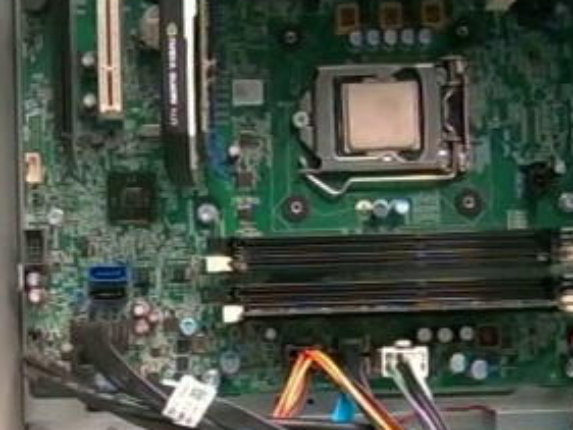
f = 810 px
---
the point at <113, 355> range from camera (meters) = 0.284
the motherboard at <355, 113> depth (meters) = 0.360
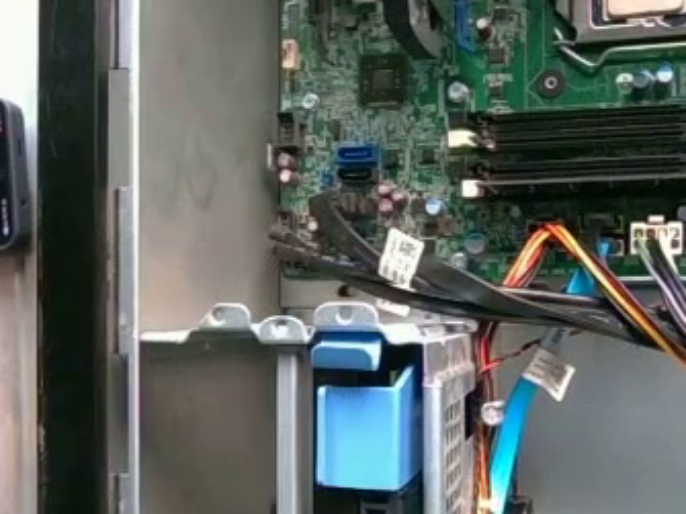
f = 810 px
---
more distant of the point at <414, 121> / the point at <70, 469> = point at <414, 121>
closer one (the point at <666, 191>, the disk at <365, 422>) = disk at <365, 422>
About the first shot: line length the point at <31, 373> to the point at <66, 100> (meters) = 0.119
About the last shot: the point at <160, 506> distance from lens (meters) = 0.271
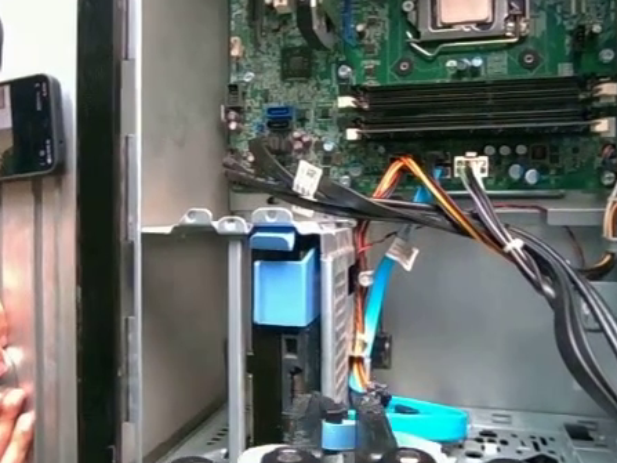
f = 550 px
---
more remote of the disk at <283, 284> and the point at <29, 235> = point at <29, 235>
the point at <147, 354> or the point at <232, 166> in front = point at <147, 354>
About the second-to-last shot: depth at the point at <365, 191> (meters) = 0.357
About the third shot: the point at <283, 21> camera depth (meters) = 0.365
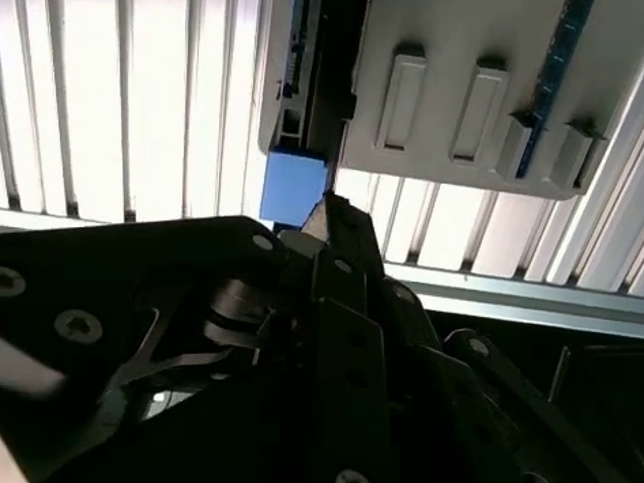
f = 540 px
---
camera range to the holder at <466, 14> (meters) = 0.292
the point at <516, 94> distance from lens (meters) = 0.314
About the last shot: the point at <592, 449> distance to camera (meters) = 0.101
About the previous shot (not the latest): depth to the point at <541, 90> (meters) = 0.321
